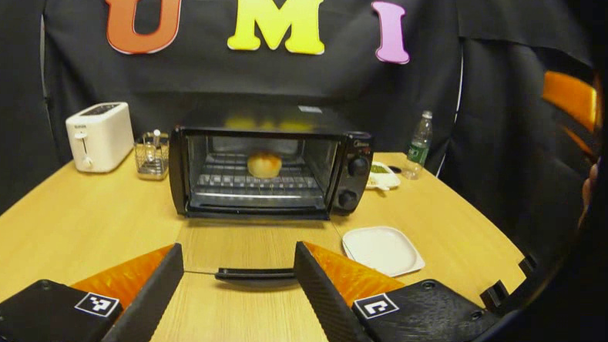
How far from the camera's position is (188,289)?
0.263 m

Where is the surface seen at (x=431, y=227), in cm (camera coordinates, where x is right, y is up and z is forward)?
(27.3, -13.8, 45.3)

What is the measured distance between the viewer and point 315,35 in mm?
673

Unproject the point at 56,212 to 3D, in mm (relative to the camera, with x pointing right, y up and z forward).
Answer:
(-442, -112, 277)

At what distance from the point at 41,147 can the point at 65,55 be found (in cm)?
39.6

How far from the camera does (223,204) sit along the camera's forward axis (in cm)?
39.5

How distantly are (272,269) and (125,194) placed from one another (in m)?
0.342

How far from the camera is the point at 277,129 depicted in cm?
35.2

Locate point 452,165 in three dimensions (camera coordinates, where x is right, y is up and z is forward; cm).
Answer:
(67.6, 0.0, 95.9)

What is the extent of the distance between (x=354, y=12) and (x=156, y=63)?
685 millimetres

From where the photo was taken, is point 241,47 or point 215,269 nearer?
point 215,269

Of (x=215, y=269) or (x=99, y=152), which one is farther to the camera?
(x=99, y=152)

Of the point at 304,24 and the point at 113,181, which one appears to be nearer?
the point at 113,181

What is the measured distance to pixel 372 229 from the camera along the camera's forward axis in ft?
1.419

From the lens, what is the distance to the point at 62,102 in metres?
0.512

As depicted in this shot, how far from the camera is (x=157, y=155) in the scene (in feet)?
1.555

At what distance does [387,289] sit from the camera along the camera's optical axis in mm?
99

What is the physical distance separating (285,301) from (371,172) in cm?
42.6

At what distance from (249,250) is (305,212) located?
0.398 ft

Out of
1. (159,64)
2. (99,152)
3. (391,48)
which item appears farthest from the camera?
(391,48)

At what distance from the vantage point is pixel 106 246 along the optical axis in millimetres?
273

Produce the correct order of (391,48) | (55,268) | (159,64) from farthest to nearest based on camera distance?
(391,48) > (159,64) > (55,268)

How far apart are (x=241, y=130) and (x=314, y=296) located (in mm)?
271
